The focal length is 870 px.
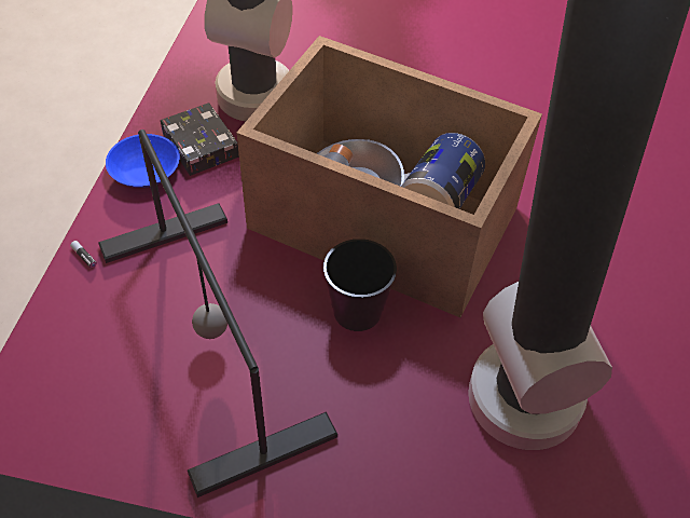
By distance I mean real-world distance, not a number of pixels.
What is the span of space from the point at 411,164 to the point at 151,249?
0.361 metres

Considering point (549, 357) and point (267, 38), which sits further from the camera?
point (267, 38)

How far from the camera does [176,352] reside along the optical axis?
3.309 ft

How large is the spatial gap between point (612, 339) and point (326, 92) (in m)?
0.485

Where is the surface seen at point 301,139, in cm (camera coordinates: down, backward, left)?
(-15.7, -114.5, 5.8)

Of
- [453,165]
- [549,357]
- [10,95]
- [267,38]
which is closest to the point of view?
[549,357]

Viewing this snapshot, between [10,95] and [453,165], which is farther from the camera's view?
[10,95]

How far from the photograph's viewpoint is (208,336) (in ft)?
3.165

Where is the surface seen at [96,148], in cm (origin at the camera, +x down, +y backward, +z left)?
(-29.6, -233.9, 66.5)

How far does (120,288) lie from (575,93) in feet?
2.174

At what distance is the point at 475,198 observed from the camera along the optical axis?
1160mm

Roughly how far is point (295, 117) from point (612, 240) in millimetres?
512

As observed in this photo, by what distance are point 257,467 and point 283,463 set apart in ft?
0.098

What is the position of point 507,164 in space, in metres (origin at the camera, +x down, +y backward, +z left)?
(-0.106, -0.970, -0.183)

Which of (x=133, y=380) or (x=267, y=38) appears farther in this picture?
(x=267, y=38)

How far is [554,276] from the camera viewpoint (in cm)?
73.4

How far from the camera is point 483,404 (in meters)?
0.936

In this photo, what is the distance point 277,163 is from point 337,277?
0.499 feet

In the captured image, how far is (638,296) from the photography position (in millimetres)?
1072

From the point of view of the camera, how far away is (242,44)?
1.153 meters

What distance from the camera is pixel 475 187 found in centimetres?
114.6

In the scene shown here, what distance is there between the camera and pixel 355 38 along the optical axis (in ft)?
4.490

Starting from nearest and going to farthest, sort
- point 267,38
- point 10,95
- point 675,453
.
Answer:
point 675,453 < point 267,38 < point 10,95
